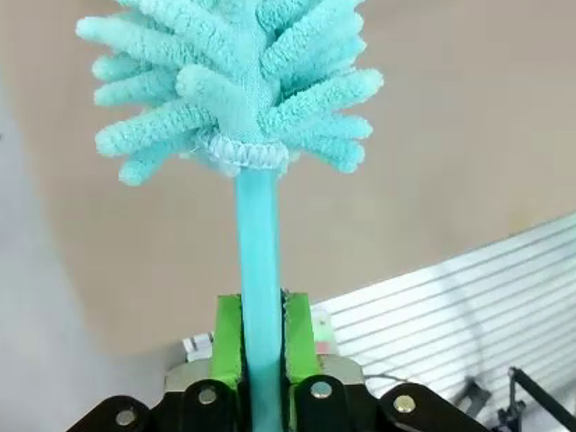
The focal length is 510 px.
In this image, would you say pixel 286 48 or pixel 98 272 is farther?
pixel 98 272

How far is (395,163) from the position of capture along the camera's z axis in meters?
0.620

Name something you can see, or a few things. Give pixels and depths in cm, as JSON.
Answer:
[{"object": "duster", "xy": [237, 18], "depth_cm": 9.9}]

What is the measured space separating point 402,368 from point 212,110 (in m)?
0.863

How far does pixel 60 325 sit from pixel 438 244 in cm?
128.1

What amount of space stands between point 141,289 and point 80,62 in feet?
0.920

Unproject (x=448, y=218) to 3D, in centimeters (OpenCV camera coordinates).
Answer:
(21.4, 0.3, 65.5)

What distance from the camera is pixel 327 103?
109 mm

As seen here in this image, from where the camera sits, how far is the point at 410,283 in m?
0.838

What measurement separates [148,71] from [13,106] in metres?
0.502

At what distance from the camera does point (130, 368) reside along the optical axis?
156.0 cm

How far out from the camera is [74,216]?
0.561 metres

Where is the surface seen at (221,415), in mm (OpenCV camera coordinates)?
(-14, 43, 103)

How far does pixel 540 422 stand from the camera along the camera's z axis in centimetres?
90.3

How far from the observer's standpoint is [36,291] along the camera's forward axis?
4.760ft

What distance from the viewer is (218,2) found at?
9.8 cm

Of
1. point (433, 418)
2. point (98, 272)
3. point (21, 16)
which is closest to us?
point (433, 418)

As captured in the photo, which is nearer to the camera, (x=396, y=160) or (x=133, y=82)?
(x=133, y=82)
